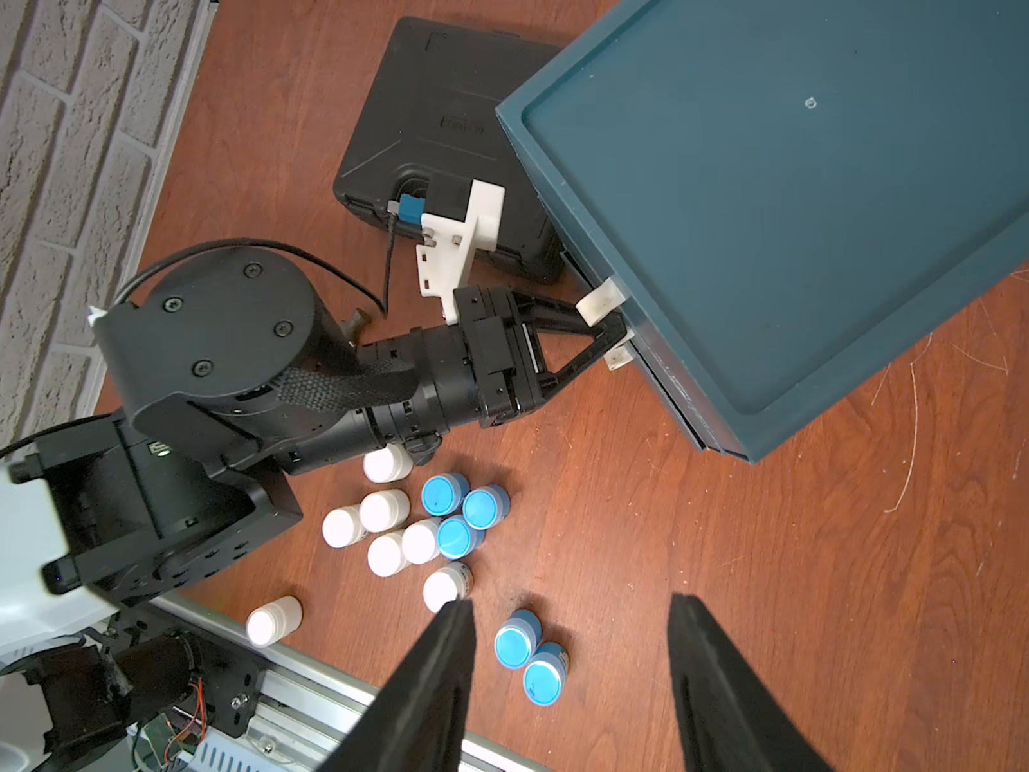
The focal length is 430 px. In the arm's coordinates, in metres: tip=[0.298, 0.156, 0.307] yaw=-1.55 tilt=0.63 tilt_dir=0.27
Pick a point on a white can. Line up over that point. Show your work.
White can: pixel (447, 585)
Going straight down, the gripper lands at: (637, 493)
Error right in the picture ≈ -0.165 m
Error up in the picture ≈ -0.076 m
Picture right, in the arm's axes = (cos(yaw), sin(yaw)) = (cos(-1.55), sin(-1.55)) = (0.021, -1.000)
Picture up, in the arm's axes = (-sin(yaw), cos(yaw)) = (1.000, 0.021)
Move = error right × picture right + error up × picture up = -0.165 × (0.021, -1.000) + (-0.076) × (1.000, 0.021) = (-0.079, 0.163) m
New position = tip + move = (0.298, 0.156) + (-0.079, 0.163) = (0.219, 0.319) m
Distance to move = √((-0.079)² + 0.163²) = 0.181 m
Lined up to begin with (within 0.02 m)? 0.181 ≥ 0.02, so no
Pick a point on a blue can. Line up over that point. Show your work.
Blue can: pixel (516, 641)
Going straight down, the gripper lands at: (637, 493)
Error right in the picture ≈ -0.100 m
Error up in the picture ≈ -0.114 m
Picture right, in the arm's axes = (cos(yaw), sin(yaw)) = (cos(-1.55), sin(-1.55)) = (0.021, -1.000)
Picture up, in the arm's axes = (-sin(yaw), cos(yaw)) = (1.000, 0.021)
Move = error right × picture right + error up × picture up = -0.100 × (0.021, -1.000) + (-0.114) × (1.000, 0.021) = (-0.116, 0.098) m
New position = tip + move = (0.298, 0.156) + (-0.116, 0.098) = (0.182, 0.254) m
Distance to move = √((-0.116)² + 0.098²) = 0.152 m
Lined up to begin with (within 0.02 m)? 0.152 ≥ 0.02, so no
